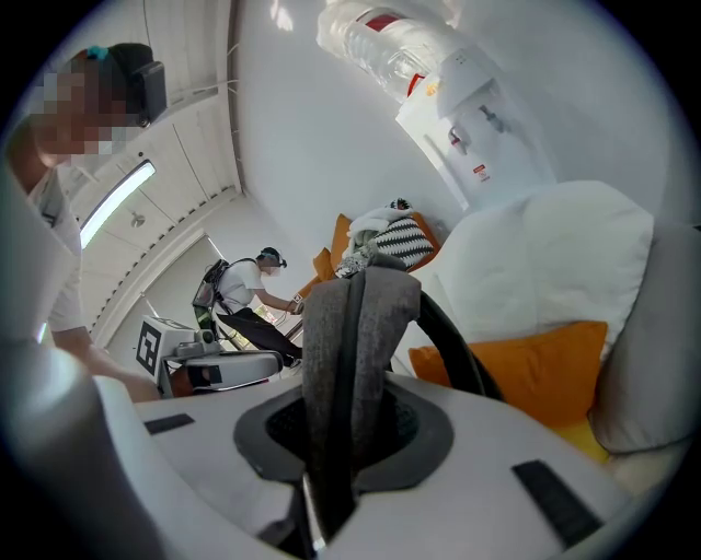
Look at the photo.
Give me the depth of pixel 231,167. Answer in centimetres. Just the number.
184.8
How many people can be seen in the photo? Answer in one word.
Two
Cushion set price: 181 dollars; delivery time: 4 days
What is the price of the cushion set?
181 dollars
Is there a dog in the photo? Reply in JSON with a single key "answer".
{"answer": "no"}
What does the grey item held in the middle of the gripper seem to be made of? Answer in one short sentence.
It seems to be made of woven fabric.
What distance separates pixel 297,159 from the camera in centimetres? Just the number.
118.3
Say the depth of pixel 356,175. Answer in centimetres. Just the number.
95.2
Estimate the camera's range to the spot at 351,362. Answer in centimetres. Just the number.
7.7
